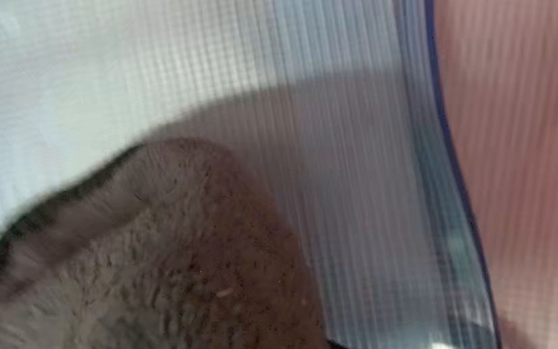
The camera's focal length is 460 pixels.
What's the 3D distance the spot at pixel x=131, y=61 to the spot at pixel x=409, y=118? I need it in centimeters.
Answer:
10.2 centimeters
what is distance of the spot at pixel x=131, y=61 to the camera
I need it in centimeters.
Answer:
16.9 centimeters
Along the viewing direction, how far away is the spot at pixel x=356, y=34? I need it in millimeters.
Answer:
160 millimeters
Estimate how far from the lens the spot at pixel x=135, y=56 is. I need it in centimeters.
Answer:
16.9 centimeters
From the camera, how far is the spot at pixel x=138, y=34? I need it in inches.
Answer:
6.6 inches
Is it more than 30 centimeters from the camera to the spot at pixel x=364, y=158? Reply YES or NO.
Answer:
NO
